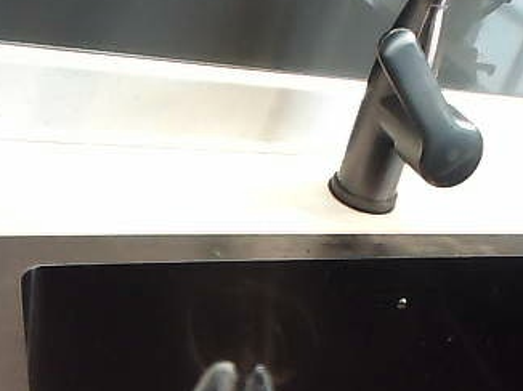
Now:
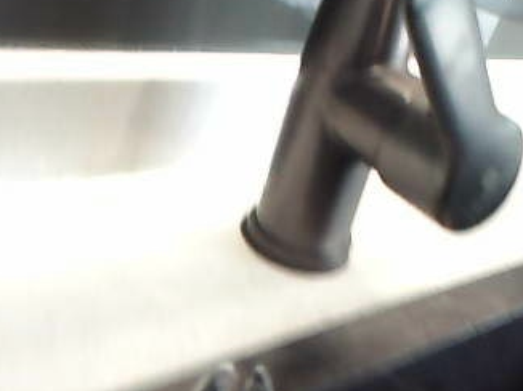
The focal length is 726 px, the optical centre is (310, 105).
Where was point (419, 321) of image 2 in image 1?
[422, 245]
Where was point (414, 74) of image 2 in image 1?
[430, 95]
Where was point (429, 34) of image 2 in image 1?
[395, 69]
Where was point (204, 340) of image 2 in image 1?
[288, 228]
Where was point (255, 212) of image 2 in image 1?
[337, 173]
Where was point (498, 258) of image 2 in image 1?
[505, 229]
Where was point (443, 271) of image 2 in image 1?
[457, 228]
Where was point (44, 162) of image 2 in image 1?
[220, 129]
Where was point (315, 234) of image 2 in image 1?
[371, 189]
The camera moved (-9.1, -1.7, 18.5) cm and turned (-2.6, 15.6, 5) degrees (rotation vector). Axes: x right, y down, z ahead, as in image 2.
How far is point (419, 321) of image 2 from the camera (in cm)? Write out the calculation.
Same point in image 1: (422, 245)
Lens distortion: small
Without the rotation = (422, 245) rotated by (2.6, -15.6, -5) degrees = (233, 209)
Shift in x = 233 - 419 = -186 px
Pixels from centre = 233 - 310 = -77 px
Depth = (focal length * move right - pixels from centre * move ahead) / shift = (726 * (-9.1) - (-77) * 18.5) / (-186) = (-6606.6 - (-1424.5)) / (-186) = -5182.1 / (-186) = 27.9 cm
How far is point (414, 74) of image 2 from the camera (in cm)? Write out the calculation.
Same point in image 1: (430, 95)
Lens distortion: small
Without the rotation = (430, 95) rotated by (2.6, -15.6, -5) degrees = (228, 60)
Shift in x = 228 - 414 = -186 px
Pixels from centre = 228 - 310 = -82 px
Depth = (focal length * move right - pixels from centre * move ahead) / shift = (726 * (-9.1) - (-82) * 18.5) / (-186) = (-6606.6 - (-1517)) / (-186) = -5089.6 / (-186) = 27.4 cm
